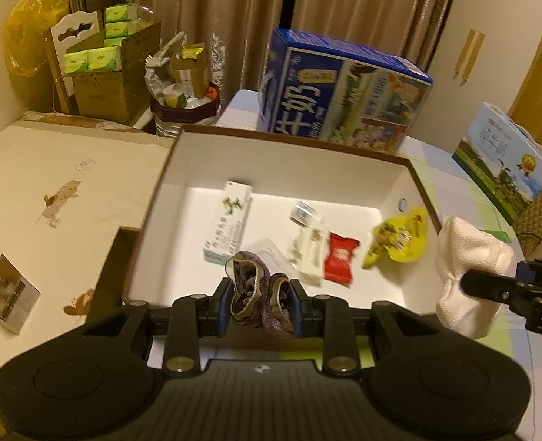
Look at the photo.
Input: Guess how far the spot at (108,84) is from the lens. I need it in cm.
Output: 83.6 cm.
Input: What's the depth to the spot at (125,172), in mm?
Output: 797 mm.
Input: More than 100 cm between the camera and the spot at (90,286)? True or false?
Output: False.
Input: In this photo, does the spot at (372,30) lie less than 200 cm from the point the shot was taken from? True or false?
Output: True.
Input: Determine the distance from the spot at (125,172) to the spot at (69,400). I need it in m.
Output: 0.893 m.
